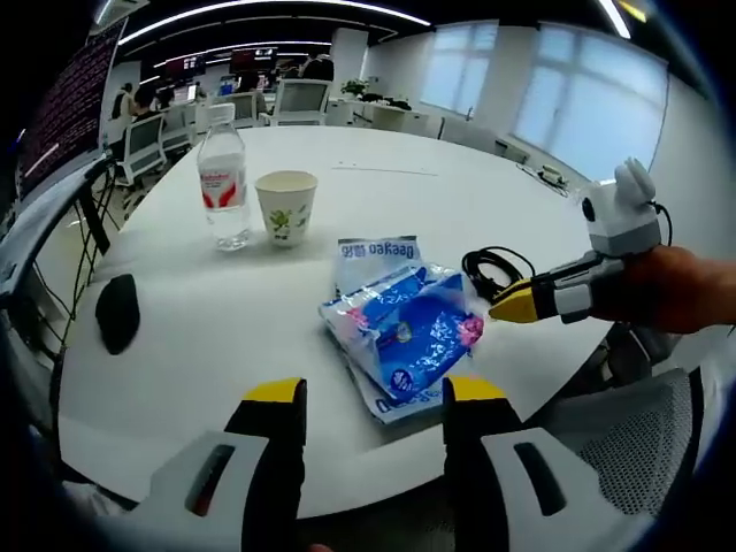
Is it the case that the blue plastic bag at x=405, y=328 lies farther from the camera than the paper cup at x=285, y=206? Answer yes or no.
no
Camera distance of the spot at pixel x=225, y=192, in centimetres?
21.3cm
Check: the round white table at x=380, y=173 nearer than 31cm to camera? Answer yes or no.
no
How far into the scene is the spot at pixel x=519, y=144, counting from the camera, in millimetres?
2151mm
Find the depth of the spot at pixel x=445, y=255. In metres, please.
0.339m
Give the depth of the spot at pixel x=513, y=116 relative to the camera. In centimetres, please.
210.1cm
